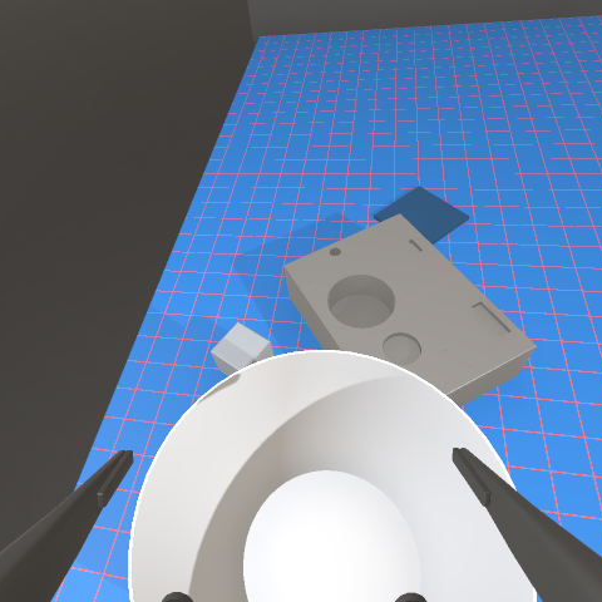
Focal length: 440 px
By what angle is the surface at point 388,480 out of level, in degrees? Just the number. 72
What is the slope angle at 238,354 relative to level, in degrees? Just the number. 0
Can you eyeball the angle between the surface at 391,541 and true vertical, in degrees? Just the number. 90
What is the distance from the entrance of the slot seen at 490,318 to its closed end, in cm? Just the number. 0.4
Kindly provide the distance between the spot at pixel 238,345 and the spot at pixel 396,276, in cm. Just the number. 13.6
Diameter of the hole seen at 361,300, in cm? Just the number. 5.2
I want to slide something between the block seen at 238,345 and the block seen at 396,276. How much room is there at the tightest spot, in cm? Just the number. 4.0
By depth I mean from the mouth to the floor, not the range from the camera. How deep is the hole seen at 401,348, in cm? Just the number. 0.5
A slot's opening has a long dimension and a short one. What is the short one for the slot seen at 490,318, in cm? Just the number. 0.9
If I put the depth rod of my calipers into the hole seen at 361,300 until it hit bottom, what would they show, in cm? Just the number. 2.6
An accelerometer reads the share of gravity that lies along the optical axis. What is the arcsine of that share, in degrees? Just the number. 53
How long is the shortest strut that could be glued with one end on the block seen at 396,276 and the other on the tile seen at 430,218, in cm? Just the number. 1.3
